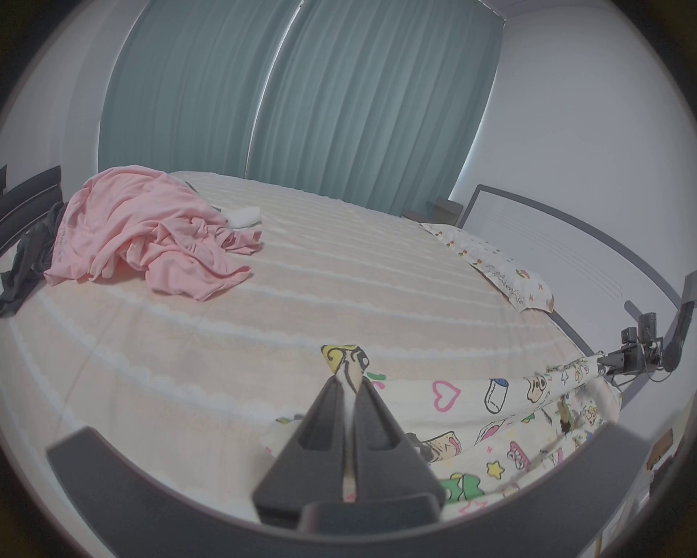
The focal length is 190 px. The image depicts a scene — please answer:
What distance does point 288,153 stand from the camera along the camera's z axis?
110.8cm

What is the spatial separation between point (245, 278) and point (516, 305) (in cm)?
73.8

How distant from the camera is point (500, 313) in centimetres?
41.3

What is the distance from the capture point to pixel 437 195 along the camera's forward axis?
151.0cm

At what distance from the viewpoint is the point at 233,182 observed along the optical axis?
2.622ft

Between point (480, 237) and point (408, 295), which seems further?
point (480, 237)

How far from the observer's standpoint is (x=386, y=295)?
0.322 metres

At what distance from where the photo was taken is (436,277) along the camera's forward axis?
18.59 inches

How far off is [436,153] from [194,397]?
6.023ft

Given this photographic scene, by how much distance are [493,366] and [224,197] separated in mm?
853

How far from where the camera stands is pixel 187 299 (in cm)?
18.5

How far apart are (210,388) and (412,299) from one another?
0.324 m

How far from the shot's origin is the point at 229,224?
34.8 cm

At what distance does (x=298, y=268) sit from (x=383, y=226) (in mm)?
591

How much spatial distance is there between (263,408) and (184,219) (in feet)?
0.915

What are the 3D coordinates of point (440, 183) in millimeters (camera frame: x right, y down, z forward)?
(817, -839, 1443)

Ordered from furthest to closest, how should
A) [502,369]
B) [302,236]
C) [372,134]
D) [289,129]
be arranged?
1. [372,134]
2. [289,129]
3. [302,236]
4. [502,369]

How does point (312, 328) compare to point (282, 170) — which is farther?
point (282, 170)

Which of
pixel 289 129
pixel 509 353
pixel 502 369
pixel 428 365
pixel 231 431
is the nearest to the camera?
pixel 231 431

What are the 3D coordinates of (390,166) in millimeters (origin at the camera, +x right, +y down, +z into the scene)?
(324, -856, 1278)

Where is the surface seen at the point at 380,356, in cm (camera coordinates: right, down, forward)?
(3.8, 8.8, 20.2)

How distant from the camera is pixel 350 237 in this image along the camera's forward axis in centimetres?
53.4

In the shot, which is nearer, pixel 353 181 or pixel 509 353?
pixel 509 353
